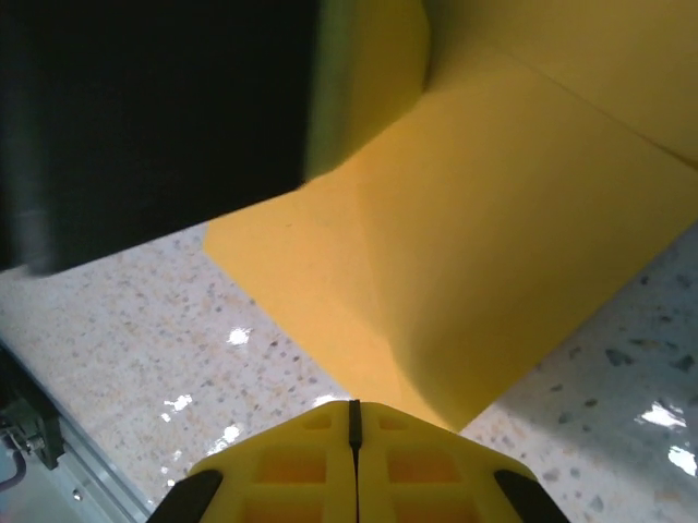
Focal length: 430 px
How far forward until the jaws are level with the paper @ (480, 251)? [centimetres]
The paper @ (480, 251): 1.3 cm.

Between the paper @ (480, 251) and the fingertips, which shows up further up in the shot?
The paper @ (480, 251) is further up in the shot.

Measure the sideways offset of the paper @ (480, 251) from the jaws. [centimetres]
About 2.5 cm to the right.

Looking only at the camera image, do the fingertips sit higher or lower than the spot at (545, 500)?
In the camera image, the fingertips appear higher than the spot at (545, 500).

